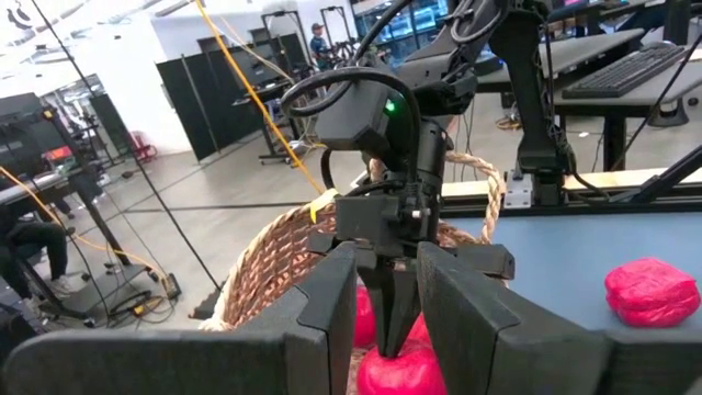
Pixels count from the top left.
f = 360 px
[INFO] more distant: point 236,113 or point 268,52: Point 236,113
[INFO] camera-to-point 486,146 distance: 3.42m
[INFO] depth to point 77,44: 5.11m
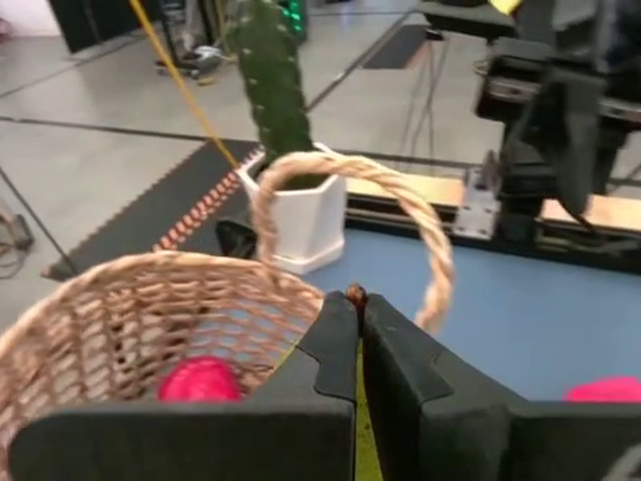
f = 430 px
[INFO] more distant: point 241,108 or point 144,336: Point 241,108
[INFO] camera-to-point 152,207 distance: 2.41m
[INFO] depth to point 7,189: 2.75m
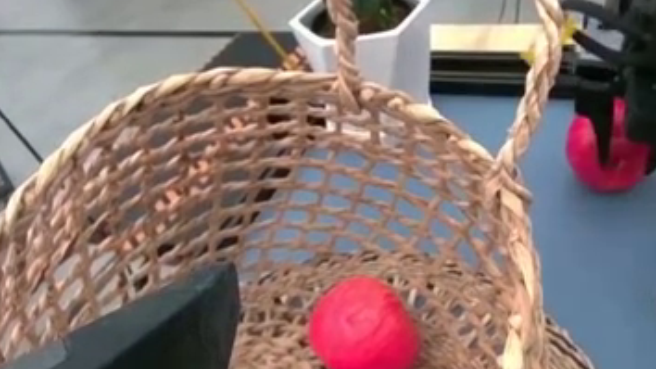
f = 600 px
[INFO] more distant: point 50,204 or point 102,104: Point 102,104
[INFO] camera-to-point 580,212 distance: 0.51m
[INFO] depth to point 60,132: 2.77m
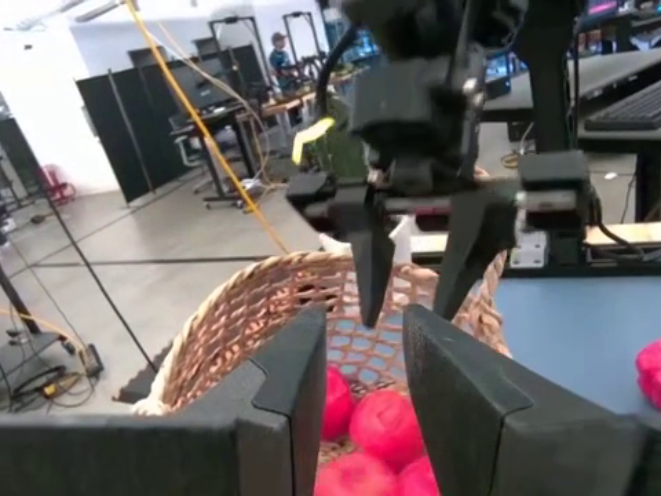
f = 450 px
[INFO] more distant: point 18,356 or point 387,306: Point 18,356
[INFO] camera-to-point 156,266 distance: 3.62m
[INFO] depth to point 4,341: 2.71m
